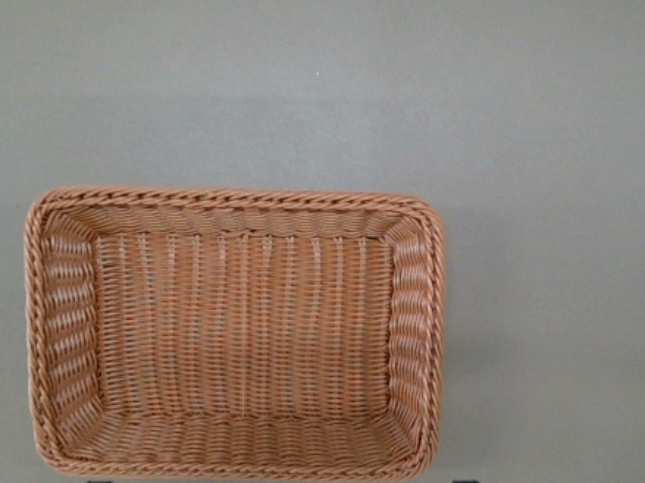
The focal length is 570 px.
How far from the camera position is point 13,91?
515 mm

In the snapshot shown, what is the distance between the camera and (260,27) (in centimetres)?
51.7

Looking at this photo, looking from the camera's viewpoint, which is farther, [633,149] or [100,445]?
[633,149]

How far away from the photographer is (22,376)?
0.522 meters

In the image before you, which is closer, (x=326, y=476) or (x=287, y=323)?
(x=326, y=476)

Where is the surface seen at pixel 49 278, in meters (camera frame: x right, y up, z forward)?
(-0.226, -0.031, 0.468)

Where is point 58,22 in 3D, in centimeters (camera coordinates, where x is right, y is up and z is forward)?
(-23.4, 19.3, 51.4)

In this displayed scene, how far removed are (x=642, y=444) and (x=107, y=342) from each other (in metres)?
0.517

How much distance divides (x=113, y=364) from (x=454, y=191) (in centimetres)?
35.2

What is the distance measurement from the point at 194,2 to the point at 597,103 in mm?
373

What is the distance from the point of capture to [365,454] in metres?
0.479

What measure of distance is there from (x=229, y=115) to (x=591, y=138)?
329 millimetres

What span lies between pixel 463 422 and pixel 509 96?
305mm

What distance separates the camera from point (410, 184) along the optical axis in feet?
1.719

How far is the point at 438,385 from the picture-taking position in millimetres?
461

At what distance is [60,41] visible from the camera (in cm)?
51.4

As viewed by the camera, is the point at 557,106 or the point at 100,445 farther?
the point at 557,106

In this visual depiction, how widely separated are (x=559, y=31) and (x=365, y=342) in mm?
331

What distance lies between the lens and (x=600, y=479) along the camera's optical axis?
21.06 inches

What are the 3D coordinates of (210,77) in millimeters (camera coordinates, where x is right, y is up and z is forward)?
(-100, 146, 518)

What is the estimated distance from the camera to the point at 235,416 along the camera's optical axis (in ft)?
1.720
